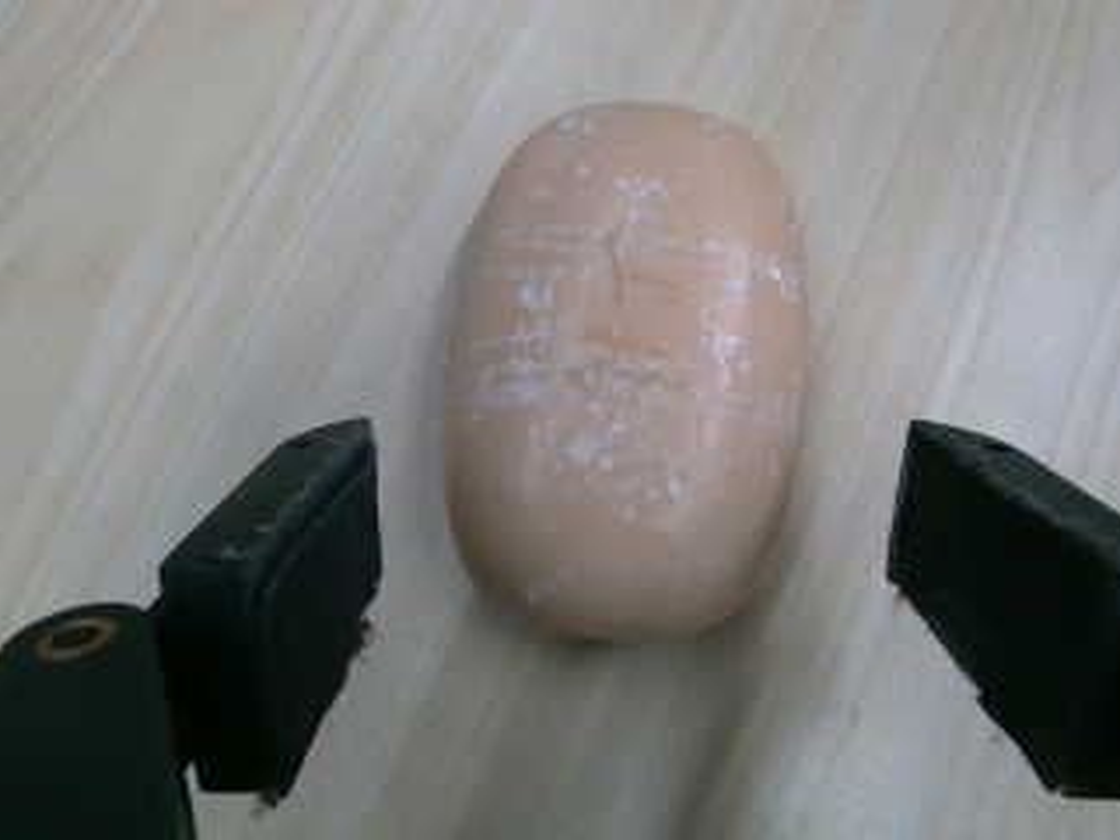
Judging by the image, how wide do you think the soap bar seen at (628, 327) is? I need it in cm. around 5.6 centimeters
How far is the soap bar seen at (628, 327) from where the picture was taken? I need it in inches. around 4.6 inches
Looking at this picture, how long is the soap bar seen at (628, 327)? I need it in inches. around 3.5 inches
